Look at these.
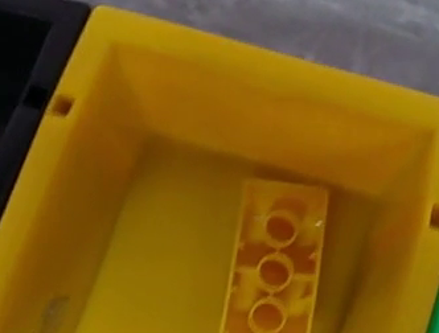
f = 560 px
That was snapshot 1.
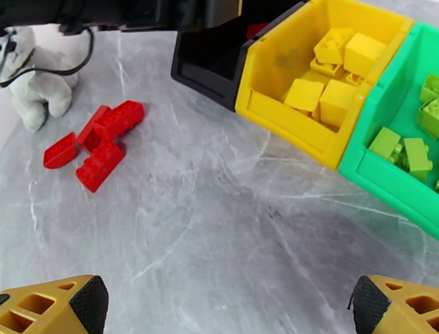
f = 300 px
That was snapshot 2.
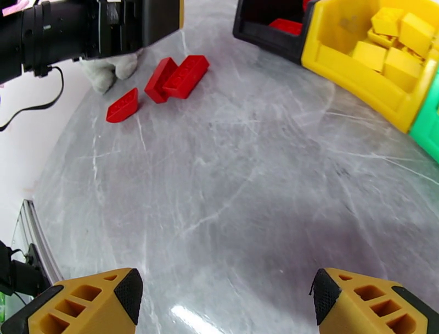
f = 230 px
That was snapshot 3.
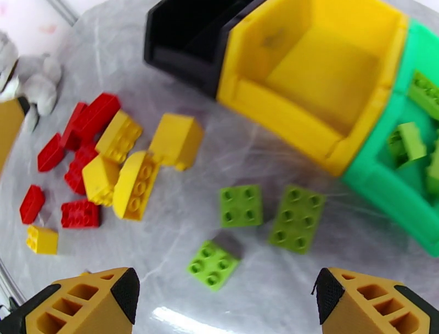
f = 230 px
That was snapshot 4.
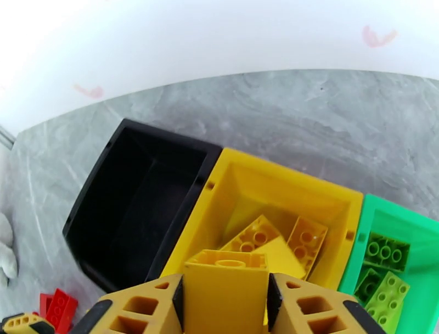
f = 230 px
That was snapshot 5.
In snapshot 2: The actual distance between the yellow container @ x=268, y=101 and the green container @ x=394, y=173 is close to 0.130 m.
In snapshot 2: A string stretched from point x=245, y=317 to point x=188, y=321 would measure 0.049 m.
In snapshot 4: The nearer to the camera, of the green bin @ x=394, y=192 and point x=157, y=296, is the green bin @ x=394, y=192.
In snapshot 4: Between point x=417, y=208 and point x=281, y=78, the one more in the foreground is point x=417, y=208.
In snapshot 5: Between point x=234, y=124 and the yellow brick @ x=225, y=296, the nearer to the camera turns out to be the yellow brick @ x=225, y=296.
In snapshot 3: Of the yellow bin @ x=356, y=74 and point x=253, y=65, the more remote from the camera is point x=253, y=65.
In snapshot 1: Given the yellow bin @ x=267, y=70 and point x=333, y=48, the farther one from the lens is point x=333, y=48.
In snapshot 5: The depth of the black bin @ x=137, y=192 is 0.271 m.
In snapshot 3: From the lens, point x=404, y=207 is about 0.135 m away.
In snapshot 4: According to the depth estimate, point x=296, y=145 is 0.169 m from the camera.
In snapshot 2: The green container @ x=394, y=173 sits 0.188 m from the camera.
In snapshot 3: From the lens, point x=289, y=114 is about 0.214 m away.
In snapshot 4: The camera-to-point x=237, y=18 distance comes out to 0.157 m.
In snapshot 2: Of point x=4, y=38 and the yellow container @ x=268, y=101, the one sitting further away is point x=4, y=38.
